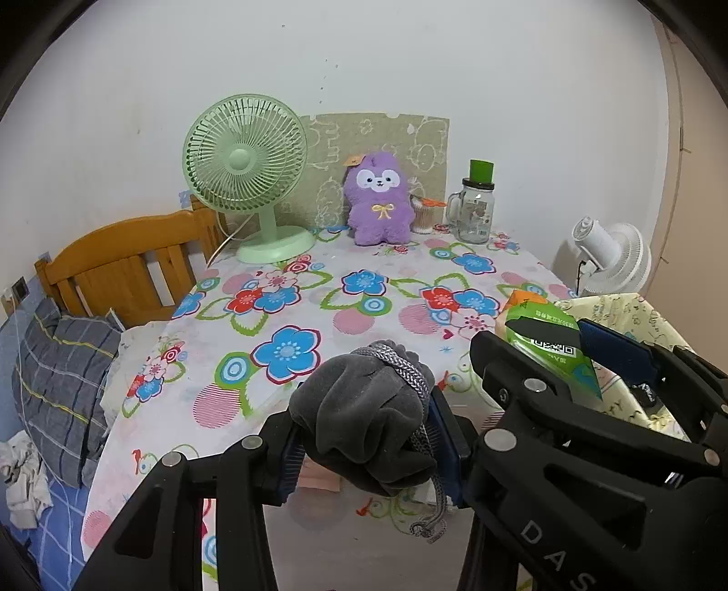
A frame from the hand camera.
1. Would you say the spot at pixel column 353, row 489 is behind the spot at pixel column 377, row 181, depth-wise, from the camera's view? (yes/no)
No.
2. Find the distance between the spot at pixel column 266, row 521 and the camera. (Unit: inches) No need to be exact.
6 in.
3. i need the depth for the spot at pixel column 207, row 247
(Unit: inches) No need to be exact.
24 in.
